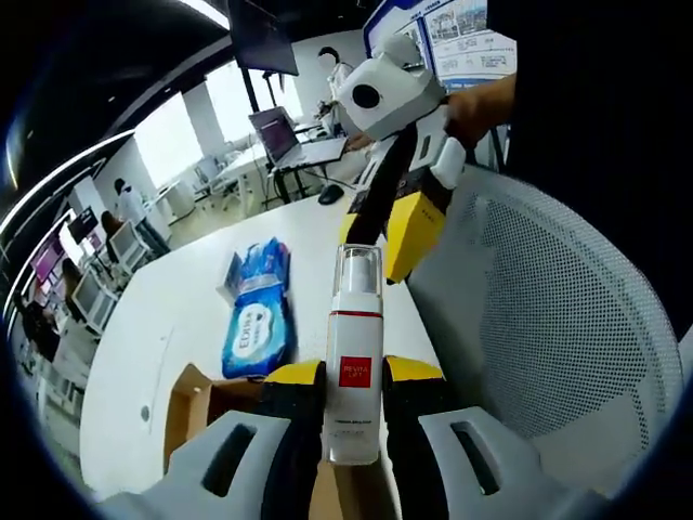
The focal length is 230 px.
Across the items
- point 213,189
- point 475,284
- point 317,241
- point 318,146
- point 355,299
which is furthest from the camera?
point 213,189

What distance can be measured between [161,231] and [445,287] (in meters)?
4.372

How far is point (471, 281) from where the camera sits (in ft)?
0.867

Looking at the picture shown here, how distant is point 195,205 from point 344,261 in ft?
16.343

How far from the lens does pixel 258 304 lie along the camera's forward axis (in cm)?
38.1

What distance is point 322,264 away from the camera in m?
0.482

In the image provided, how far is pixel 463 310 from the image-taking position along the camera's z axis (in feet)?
0.909

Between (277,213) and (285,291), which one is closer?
(285,291)

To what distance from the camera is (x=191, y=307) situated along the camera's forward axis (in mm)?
470

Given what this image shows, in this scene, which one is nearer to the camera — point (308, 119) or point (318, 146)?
point (318, 146)

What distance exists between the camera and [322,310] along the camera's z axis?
0.390m

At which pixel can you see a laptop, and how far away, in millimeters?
[276,138], 805 millimeters

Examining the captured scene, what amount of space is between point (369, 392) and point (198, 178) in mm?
4765

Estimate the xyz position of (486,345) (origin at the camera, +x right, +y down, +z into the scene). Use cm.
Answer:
(16.3, 10.8, 23.5)

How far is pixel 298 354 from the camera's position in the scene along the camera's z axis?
0.330 metres

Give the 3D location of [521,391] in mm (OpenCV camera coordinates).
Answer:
(183, 147, 169)

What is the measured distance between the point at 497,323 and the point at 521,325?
0.114ft

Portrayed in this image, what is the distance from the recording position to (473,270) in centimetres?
26.1
